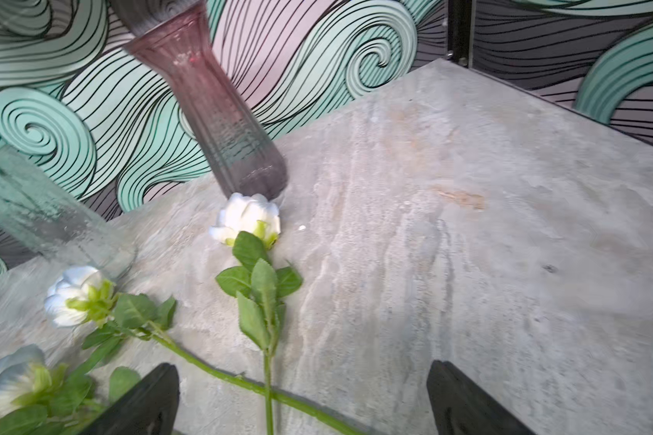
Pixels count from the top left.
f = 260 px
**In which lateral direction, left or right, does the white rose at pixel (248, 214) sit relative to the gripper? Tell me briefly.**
For alignment with the white rose at pixel (248, 214), the direction of travel is left.

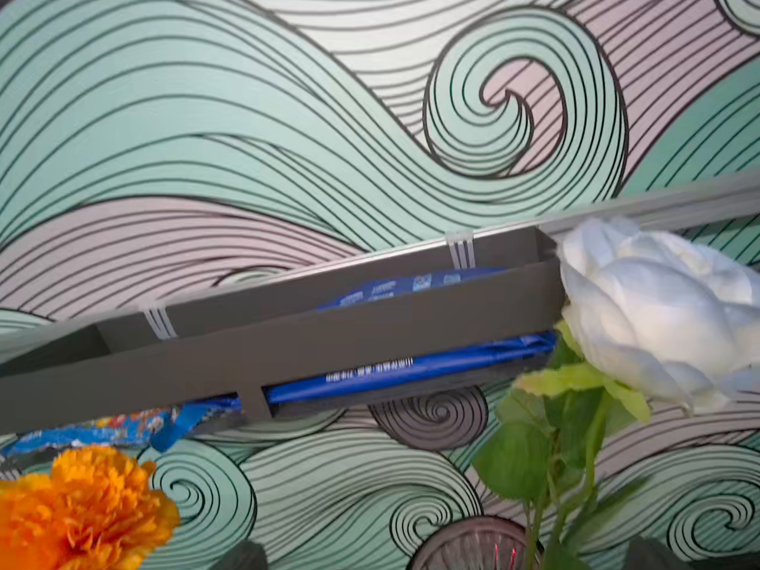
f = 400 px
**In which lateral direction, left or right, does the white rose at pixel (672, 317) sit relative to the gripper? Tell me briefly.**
For alignment with the white rose at pixel (672, 317), the direction of travel is right.

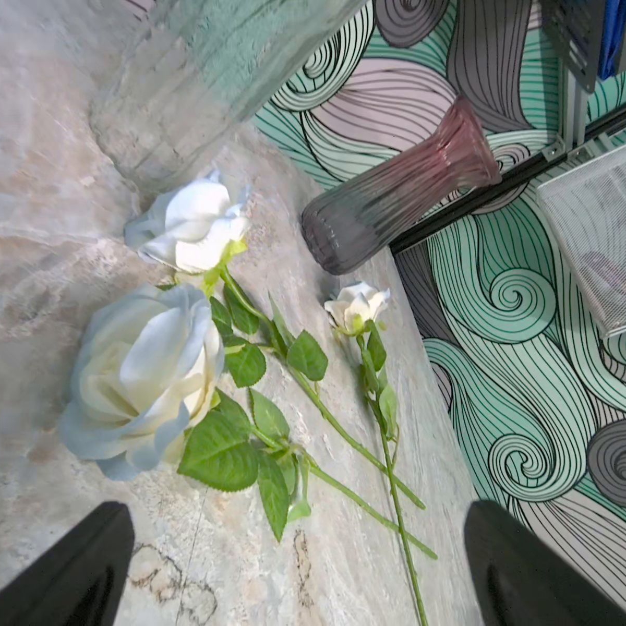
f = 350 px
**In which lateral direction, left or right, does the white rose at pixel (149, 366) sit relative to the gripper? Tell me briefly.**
For alignment with the white rose at pixel (149, 366), the direction of travel is left.

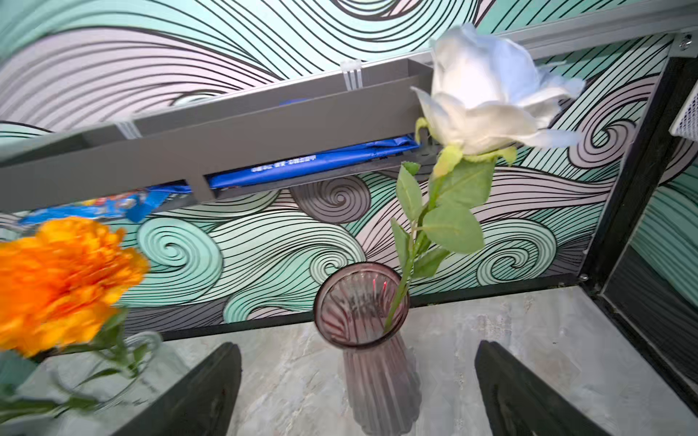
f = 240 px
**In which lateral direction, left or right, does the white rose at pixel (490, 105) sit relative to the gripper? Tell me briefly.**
For alignment with the white rose at pixel (490, 105), the direction of travel is right.

